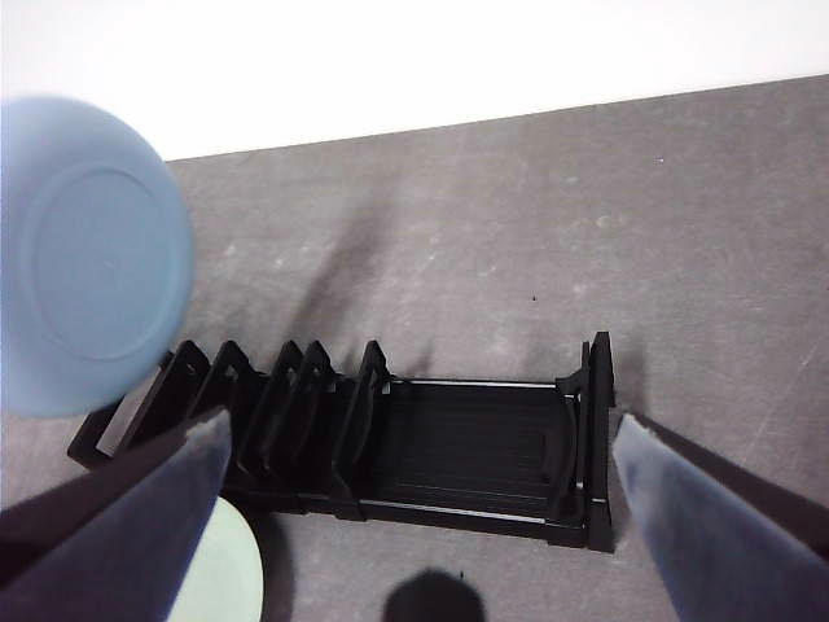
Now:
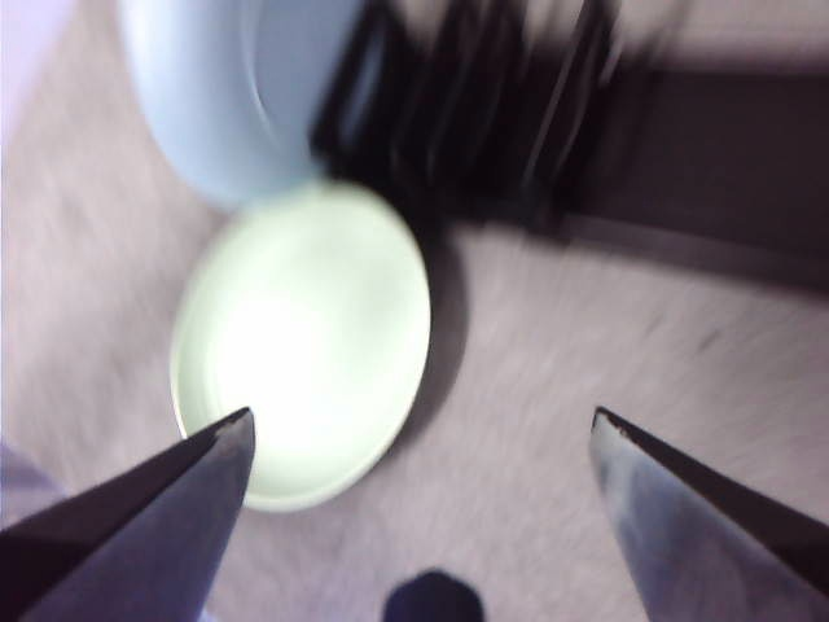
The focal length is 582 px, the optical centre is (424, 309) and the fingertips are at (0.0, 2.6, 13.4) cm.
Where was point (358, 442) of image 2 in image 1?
out of view
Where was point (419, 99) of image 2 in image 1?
[257, 421]
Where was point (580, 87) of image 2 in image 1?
[366, 407]
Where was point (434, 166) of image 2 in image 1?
[268, 468]
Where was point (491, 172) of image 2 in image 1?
[309, 474]
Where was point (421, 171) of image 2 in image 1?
[257, 475]
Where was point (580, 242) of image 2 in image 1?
[373, 518]
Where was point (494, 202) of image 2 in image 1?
[310, 496]
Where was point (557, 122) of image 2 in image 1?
[350, 435]
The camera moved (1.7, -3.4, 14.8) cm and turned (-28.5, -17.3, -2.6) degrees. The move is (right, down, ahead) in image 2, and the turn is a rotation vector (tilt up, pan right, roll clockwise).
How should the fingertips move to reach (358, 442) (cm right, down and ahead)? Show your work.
In image 1: out of view, so can't triangulate
Depth by eye ~ 33.1 cm
Right of the camera = (x - centre x) * depth / focal length = (358 - 424) * 33.1 / 582 = -3.8 cm
Down from the camera = (y - centre y) * depth / focal length = (442 - 309) * 33.1 / 582 = 7.6 cm
Offset = (right, down, depth) - fingertips = (-3.8, 7.6, 33.1) - (0.0, 2.6, 13.4) = (-3.8, 5.0, 19.7) cm
Between the fingers? no
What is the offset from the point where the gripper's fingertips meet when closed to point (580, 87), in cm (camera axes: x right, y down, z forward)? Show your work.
In image 1: (366, 407)
Lens distortion: small, but there's too little parallax to triangulate reliably
Depth by eye ~ 29.4 cm
Right of the camera = (x - centre x) * depth / focal length = (580 - 424) * 29.4 / 582 = 7.9 cm
Down from the camera = (y - centre y) * depth / focal length = (87 - 309) * 29.4 / 582 = -11.2 cm
Offset = (right, down, depth) - fingertips = (7.9, -11.2, 29.4) - (0.0, 2.6, 13.4) = (7.9, -13.8, 16.0) cm
Between the fingers? no
